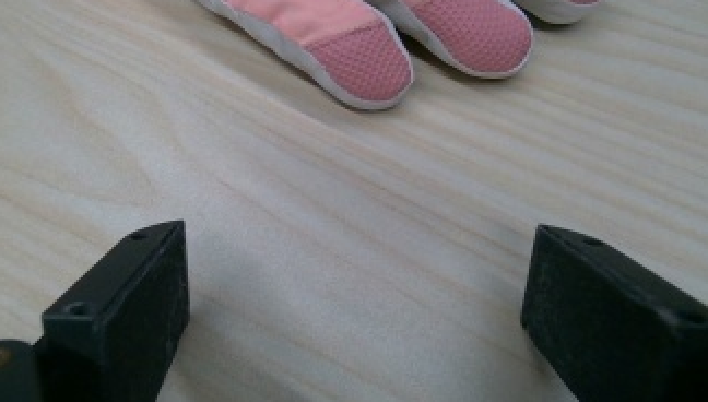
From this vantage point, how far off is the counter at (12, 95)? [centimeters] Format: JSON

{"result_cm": 13.0}

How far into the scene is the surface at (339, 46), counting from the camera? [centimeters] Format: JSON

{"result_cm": 12.2}

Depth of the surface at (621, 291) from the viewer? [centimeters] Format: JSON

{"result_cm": 6.9}

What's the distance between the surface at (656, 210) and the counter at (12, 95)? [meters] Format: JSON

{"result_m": 0.178}

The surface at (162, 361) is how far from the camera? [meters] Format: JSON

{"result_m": 0.074}

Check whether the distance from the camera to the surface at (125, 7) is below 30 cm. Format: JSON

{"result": true}

